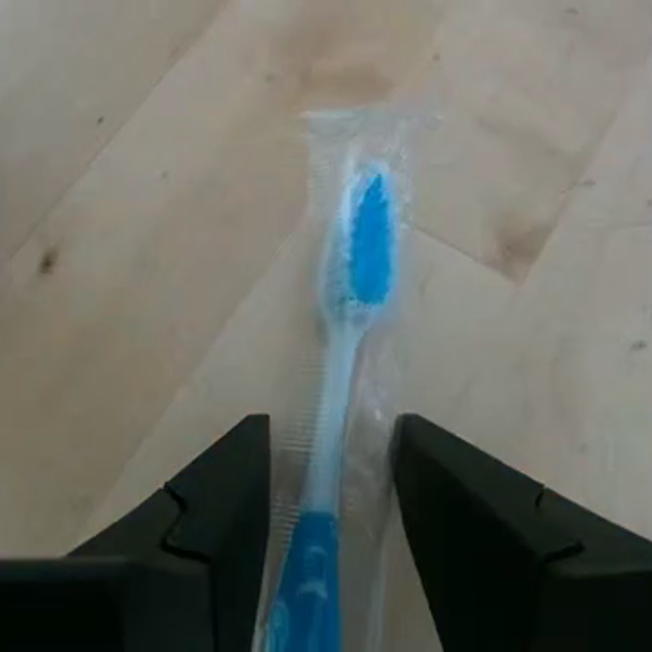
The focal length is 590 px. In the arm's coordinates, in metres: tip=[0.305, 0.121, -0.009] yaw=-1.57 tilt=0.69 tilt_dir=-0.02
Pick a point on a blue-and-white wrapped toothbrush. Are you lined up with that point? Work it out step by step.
Blue-and-white wrapped toothbrush: at (346, 288)
Where the gripper would land, going straight down: (328, 434)
Offset right in the image ≈ 0.005 m
Offset up in the image ≈ 0.028 m
Image right, in the arm's axes = (cos(yaw), sin(yaw)) = (cos(-1.57), sin(-1.57)) = (0.001, -1.000)
Image up, in the arm's axes = (-sin(yaw), cos(yaw)) = (1.000, 0.001)
Move = offset right · image right + offset up · image up = 0.005 · (0.001, -1.000) + 0.028 · (1.000, 0.001) = (0.028, -0.005) m
Goal = tip + move = (0.305, 0.121) + (0.028, -0.005) = (0.333, 0.116) m
Distance to move = √(0.028² + (-0.005)²) = 0.028 m
Lined up (within 0.02 m)? 0.028 ≥ 0.02, so no
